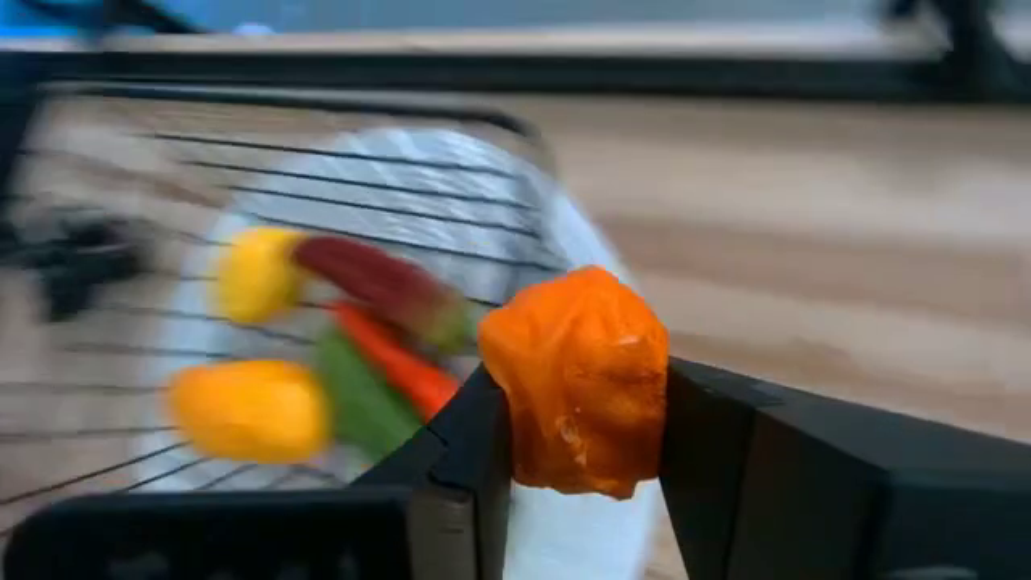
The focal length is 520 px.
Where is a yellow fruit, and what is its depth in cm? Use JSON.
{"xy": [248, 405], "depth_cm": 28.8}
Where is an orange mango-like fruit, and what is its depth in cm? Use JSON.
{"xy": [574, 340], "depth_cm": 9.0}
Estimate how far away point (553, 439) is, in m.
0.09
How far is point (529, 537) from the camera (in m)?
0.28
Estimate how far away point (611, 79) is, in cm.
30.2
